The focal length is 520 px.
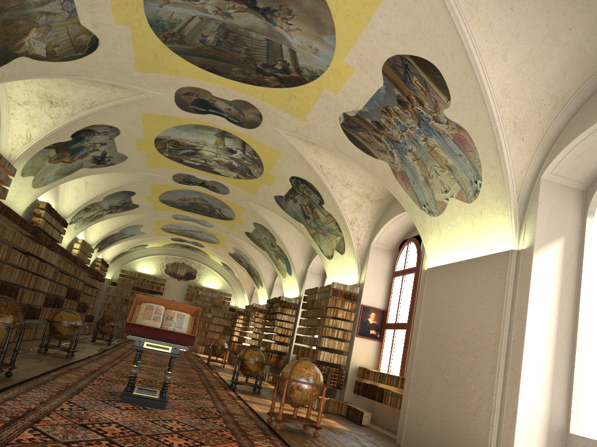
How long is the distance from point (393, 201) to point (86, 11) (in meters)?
9.51

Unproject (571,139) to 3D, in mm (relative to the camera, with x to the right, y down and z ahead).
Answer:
(4454, -1536, 8447)

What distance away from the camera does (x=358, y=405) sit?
15499mm

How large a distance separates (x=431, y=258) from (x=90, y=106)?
9829 millimetres

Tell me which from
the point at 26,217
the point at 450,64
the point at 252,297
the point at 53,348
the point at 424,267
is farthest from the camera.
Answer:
the point at 252,297

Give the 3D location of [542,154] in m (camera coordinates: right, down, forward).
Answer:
(4.24, -1.38, 8.98)

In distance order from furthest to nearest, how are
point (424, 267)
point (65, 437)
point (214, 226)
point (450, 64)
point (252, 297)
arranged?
point (252, 297) → point (214, 226) → point (424, 267) → point (450, 64) → point (65, 437)

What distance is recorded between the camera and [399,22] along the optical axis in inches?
337

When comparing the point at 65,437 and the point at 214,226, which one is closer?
the point at 65,437

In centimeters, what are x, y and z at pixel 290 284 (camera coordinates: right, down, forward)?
(-39, 250, 2558)

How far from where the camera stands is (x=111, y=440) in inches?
249

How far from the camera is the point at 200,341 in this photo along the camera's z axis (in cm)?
3871

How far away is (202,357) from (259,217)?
14.5 meters

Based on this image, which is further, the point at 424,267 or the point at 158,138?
the point at 158,138

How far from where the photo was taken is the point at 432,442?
10026 millimetres

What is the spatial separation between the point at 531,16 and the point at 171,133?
38.2ft

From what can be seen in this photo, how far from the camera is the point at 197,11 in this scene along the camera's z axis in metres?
10.0

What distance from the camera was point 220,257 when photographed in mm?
37877

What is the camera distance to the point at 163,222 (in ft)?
100

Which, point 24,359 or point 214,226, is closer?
point 24,359

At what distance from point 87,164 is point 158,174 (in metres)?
3.38

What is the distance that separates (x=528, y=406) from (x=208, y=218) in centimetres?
2171

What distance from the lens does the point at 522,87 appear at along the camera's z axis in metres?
8.36
